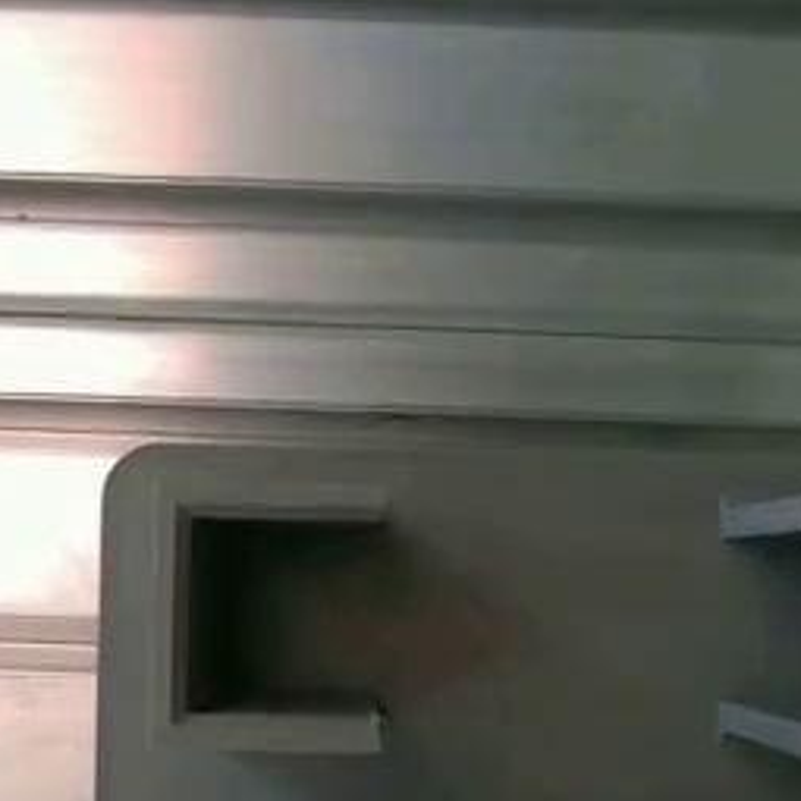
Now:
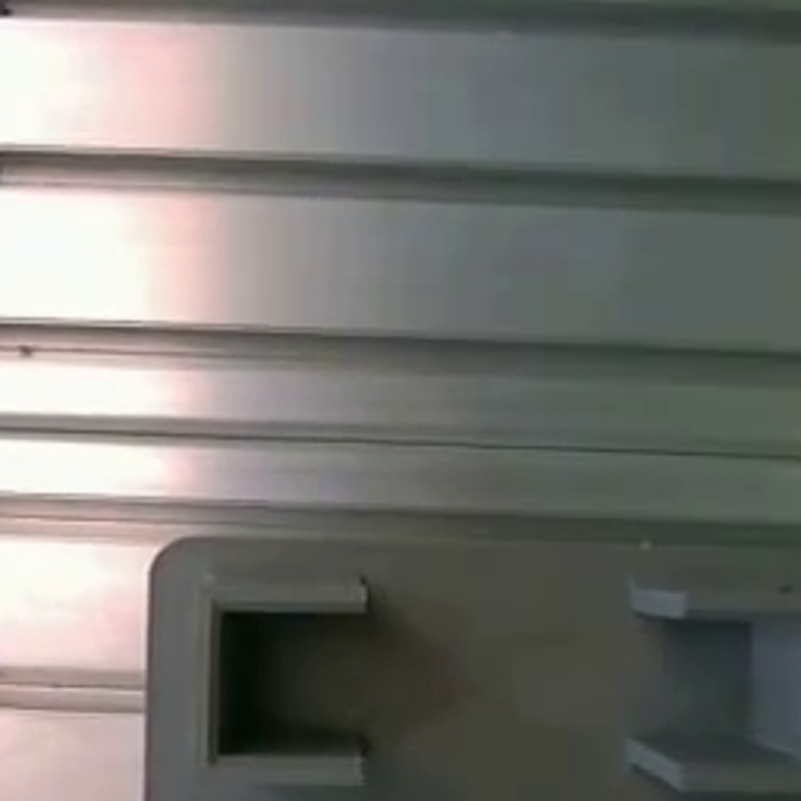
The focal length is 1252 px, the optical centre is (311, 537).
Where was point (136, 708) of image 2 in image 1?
[88, 666]
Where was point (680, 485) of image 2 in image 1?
[779, 380]
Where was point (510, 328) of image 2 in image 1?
[563, 181]
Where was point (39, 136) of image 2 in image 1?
out of view
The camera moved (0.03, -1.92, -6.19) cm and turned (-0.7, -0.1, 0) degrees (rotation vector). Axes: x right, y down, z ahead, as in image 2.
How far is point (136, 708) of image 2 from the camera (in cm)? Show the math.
Match in image 1: (88, 666)
Lens distortion: small
With the camera's turn undone = (88, 666) rotated by (0.7, 0.1, 0) degrees = (91, 651)
Shift in y = 651 − 708 = -57 px
Pixels from centre = 651 − 537 = 114 px
Depth = (focal length × move down − pixels from centre × move ahead) ÷ shift = (1252 × (-1.92) − 114 × (-6.19)) ÷ (-57) = (-2403.84 − (-705.66)) ÷ (-57) = -1698.18 ÷ (-57) = 29.8 cm
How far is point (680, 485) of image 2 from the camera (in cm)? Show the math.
Match in image 1: (779, 380)
Lens distortion: small
With the camera's turn undone = (779, 380) rotated by (0.7, 0.1, 0) degrees = (782, 364)
Shift in y = 364 − 485 = -121 px
Pixels from centre = 364 − 537 = -173 px
Depth = (focal length × move down − pixels from centre × move ahead) ÷ shift = (1252 × (-1.92) − (-173) × (-6.19)) ÷ (-121) = (-2403.84 − 1070.87) ÷ (-121) = -3474.71 ÷ (-121) = 28.7 cm
